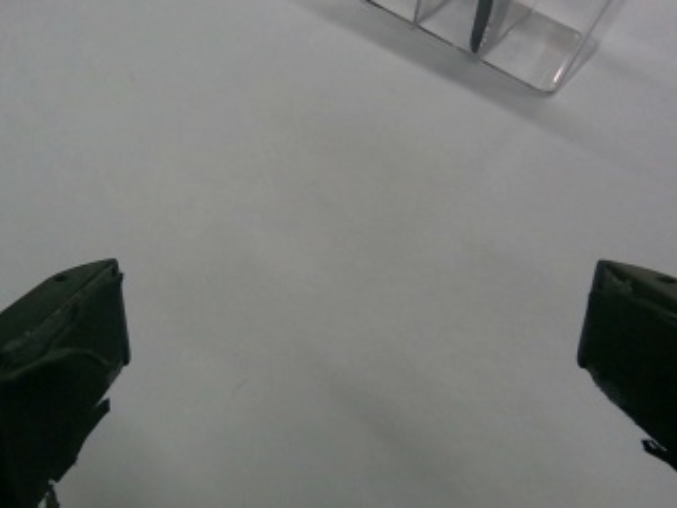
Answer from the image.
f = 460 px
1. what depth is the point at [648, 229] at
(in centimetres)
20.5 cm
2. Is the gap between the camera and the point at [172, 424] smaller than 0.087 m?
nope
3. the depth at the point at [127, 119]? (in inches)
8.8 in
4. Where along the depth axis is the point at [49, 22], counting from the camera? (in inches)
10.2 in
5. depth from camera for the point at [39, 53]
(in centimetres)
24.5 cm
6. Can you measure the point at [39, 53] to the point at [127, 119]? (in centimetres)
7.8 cm
